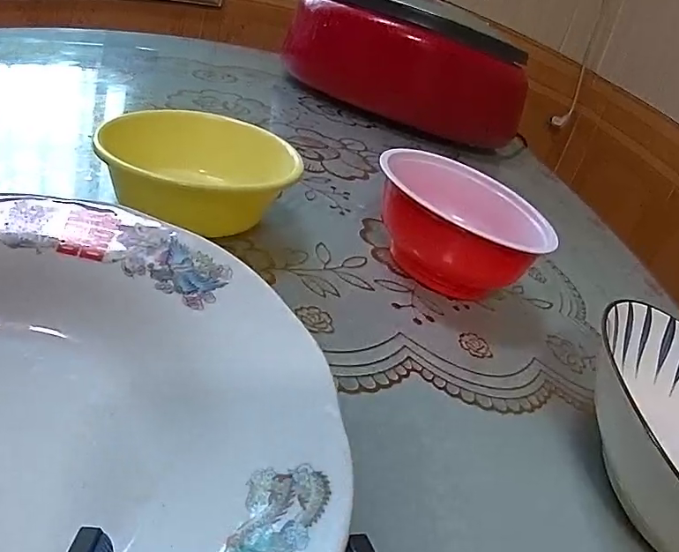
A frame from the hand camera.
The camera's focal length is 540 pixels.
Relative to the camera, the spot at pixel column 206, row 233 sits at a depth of 28cm.
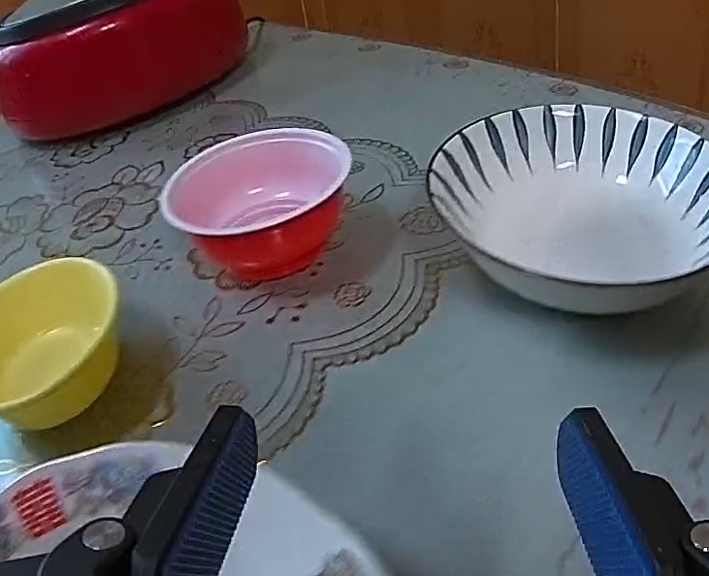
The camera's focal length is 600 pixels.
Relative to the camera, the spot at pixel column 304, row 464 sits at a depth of 26cm.
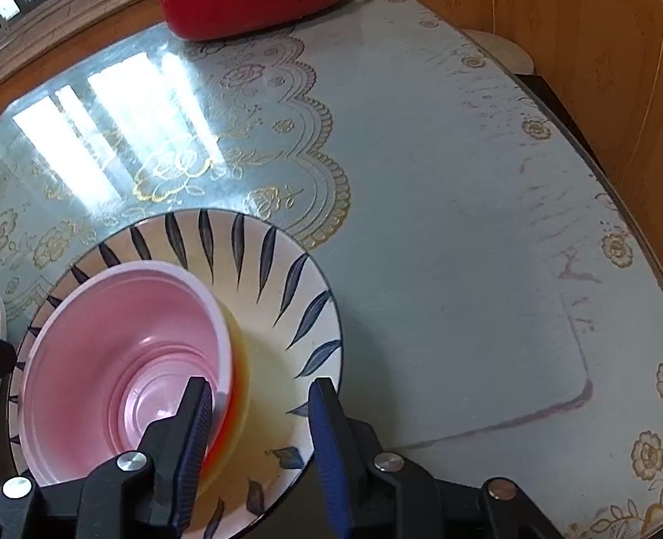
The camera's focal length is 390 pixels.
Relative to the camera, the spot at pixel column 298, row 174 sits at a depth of 29cm.
